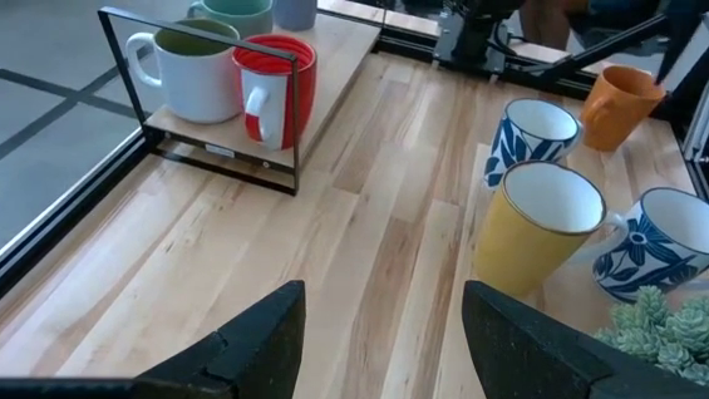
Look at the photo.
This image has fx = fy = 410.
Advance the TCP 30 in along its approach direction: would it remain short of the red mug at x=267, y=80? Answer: No
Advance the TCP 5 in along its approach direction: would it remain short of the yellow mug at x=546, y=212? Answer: Yes
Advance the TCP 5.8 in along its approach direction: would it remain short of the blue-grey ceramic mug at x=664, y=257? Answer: Yes
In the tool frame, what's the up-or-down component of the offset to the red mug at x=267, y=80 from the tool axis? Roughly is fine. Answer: Jog 2 in up.
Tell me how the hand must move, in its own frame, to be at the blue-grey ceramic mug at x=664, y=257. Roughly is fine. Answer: The TCP reaches the blue-grey ceramic mug at x=664, y=257 after a tool-frame translation of 11 in to the right, 4 in down and 10 in forward.
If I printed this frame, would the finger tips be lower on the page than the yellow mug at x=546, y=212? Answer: Yes.
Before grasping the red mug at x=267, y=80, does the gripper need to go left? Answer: Yes
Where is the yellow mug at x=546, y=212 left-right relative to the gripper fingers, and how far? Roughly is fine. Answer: Roughly 7 in to the right for the yellow mug at x=546, y=212.
